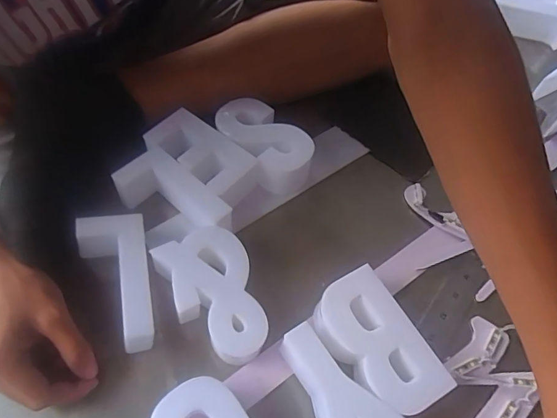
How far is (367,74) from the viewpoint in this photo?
50.5 centimetres

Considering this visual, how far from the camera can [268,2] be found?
477mm

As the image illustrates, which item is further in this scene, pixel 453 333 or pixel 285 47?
pixel 285 47

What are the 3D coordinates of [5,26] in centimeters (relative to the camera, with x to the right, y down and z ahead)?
(-22.0, -14.8, 32.3)

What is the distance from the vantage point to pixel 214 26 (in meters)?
0.50

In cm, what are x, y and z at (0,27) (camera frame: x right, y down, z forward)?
(-22.4, -14.6, 32.1)

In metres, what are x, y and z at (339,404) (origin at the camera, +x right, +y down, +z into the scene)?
(0.043, 0.139, 0.315)

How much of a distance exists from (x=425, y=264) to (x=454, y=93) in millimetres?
194

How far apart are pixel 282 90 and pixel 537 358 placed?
0.36 meters

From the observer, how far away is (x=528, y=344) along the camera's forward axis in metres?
0.29

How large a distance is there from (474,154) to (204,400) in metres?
0.25

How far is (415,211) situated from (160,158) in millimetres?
270

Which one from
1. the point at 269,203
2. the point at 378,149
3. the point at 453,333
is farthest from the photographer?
the point at 378,149

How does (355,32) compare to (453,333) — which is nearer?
(453,333)

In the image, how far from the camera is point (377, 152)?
1.625 ft

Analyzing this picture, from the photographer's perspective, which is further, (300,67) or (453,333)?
(300,67)

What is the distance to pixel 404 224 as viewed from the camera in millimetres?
462

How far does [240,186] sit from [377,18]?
244 mm

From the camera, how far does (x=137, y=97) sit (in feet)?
1.47

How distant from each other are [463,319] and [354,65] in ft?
0.97

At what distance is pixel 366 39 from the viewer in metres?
0.49

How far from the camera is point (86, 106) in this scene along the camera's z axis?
1.487 ft

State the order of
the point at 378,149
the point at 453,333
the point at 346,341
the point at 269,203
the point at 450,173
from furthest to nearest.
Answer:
the point at 378,149
the point at 269,203
the point at 453,333
the point at 346,341
the point at 450,173
